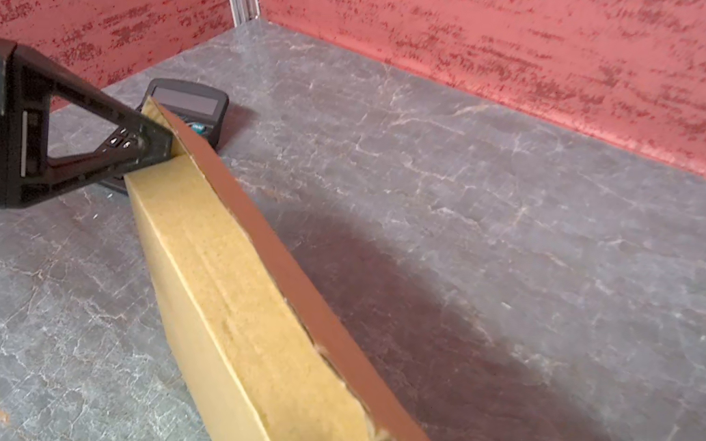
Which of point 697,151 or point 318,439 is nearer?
point 318,439

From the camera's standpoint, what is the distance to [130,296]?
0.35 metres

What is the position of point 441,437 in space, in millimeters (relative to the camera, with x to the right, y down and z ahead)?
(50, 118, 275)

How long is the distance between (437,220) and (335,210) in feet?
0.29

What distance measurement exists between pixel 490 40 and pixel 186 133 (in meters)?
0.39

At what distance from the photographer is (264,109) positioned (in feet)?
1.80

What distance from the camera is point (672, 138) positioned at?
1.490ft

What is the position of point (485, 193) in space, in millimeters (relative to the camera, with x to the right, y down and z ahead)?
(112, -22, 424)

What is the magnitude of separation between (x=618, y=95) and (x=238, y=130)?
37.9cm

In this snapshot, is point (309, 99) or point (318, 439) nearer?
point (318, 439)

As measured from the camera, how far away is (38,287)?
364 mm

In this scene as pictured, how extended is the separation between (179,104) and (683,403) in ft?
1.61

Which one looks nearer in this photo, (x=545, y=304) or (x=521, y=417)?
(x=521, y=417)

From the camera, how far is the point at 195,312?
0.18 meters

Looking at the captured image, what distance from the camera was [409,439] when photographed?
12.5 centimetres

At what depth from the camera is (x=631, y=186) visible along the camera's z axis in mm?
420

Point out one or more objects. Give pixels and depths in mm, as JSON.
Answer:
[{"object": "black calculator", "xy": [193, 106], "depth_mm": 497}, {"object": "box", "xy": [247, 328], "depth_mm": 163}]

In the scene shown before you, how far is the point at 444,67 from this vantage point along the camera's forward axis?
58.7 centimetres
